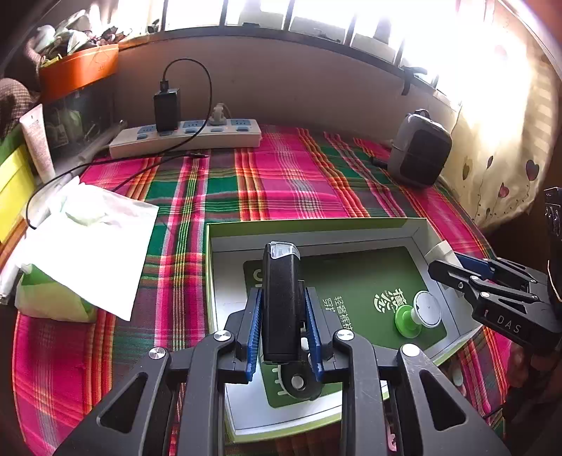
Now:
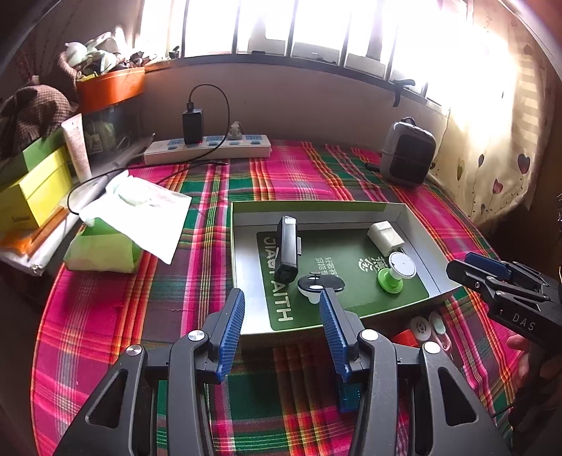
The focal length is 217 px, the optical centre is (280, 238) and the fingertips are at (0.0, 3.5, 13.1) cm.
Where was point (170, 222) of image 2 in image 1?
[130, 248]
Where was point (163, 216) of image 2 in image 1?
[121, 239]
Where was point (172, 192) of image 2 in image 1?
[134, 202]
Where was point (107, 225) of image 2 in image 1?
[43, 274]
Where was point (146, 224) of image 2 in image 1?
[100, 253]
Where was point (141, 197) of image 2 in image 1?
[94, 212]
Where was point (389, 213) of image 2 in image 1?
[407, 229]
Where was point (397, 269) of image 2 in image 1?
[421, 314]
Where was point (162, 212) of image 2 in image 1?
[120, 233]
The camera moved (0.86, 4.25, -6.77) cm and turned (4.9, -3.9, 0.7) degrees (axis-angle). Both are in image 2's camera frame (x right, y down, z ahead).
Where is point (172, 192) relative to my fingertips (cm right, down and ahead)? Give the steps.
Match in image 1: (134, 202)
Lens distortion: significant, but it mostly cancels in the depth
Corrected for the turn = (134, 202) rotated by (-4.9, 3.9, -0.7) degrees = (156, 224)
Parallax in y = 224 - 192 = 32 px
Pixels from centre = 224 - 238 = -14 px
Depth = (focal length * move down - pixels from centre * move ahead) / parallax = (217 * 4.25 - (-14) * (-6.77)) / 32 = (922.25 - 94.78) / 32 = 827.47 / 32 = 25.9 cm
Right of the camera: about -14.4 cm
Down from the camera: about -6.1 cm
From the fingertips = (right, down, depth) - fingertips = (-14.4, -6.1, 25.9) - (0.0, 3.5, 13.1) = (-14.4, -9.6, 12.8) cm
Is that point where the fingertips would close? no
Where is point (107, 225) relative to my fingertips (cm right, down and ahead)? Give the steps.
Match in image 1: (43, 274)
Lens distortion: too large to triangulate
Depth: about 14.9 cm
Right of the camera: about -15.6 cm
Down from the camera: about -1.1 cm
From the fingertips = (right, down, depth) - fingertips = (-15.6, -1.1, 14.9) - (0.0, 3.5, 13.1) = (-15.6, -4.6, 1.8) cm
Is that point where the fingertips would close? no
